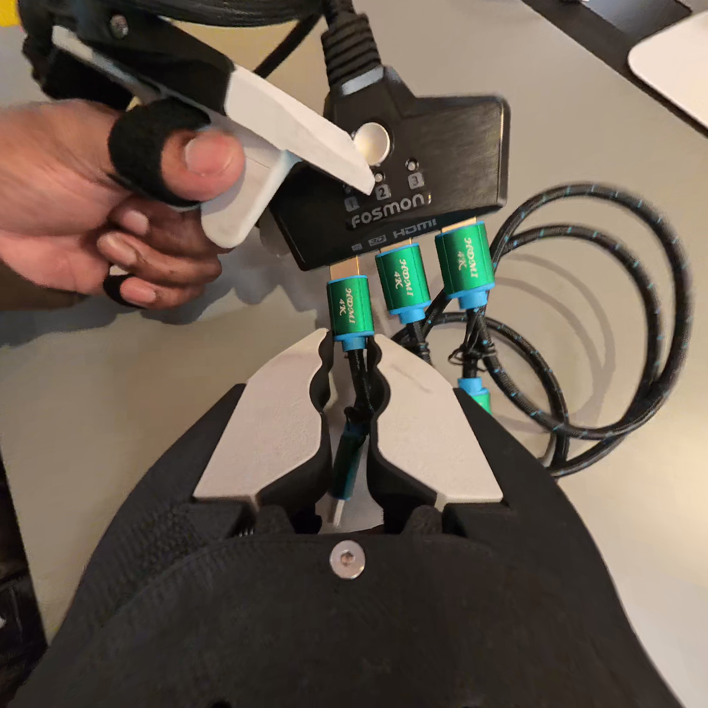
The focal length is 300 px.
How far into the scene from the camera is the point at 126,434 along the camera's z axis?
18.4 centimetres

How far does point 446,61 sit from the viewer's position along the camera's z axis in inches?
11.00

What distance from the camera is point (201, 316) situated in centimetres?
20.7

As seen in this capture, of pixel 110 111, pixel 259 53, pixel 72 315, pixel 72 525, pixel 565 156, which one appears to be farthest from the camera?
pixel 259 53

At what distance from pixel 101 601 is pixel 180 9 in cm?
15.6

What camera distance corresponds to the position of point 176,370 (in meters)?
0.196

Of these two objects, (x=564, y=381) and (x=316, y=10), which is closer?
(x=316, y=10)

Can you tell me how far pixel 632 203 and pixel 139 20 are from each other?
8.89 inches

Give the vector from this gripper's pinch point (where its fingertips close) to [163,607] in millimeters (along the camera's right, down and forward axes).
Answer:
(-28, 46, -100)

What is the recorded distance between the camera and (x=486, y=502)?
62mm

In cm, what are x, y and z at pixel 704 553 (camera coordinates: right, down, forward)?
(19.0, 10.8, 16.1)

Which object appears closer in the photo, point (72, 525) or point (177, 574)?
point (177, 574)

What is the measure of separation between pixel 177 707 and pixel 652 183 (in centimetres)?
36.9

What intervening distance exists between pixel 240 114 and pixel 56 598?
0.250 meters

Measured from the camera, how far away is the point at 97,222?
0.133 meters

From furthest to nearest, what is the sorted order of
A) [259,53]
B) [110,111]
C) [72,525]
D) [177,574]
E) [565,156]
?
[259,53] → [565,156] → [72,525] → [110,111] → [177,574]

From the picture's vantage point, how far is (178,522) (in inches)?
2.32

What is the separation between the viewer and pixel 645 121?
25.3cm

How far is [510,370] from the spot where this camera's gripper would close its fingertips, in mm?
115

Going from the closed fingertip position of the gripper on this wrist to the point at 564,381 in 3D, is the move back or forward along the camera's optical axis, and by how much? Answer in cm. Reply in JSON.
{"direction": "forward", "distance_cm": 4.5}

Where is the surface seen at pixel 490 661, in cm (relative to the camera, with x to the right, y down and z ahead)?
(1.8, 4.1, 4.0)

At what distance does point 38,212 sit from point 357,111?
0.132 meters

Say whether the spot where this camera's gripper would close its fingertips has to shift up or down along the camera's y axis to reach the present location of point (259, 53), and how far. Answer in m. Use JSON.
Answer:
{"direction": "up", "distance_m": 0.282}

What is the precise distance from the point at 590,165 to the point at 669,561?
0.278 meters

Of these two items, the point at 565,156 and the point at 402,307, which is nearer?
the point at 402,307

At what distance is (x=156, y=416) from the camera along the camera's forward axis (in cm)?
18.7

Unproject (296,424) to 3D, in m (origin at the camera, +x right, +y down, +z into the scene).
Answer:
(-0.016, 0.019, 0.081)
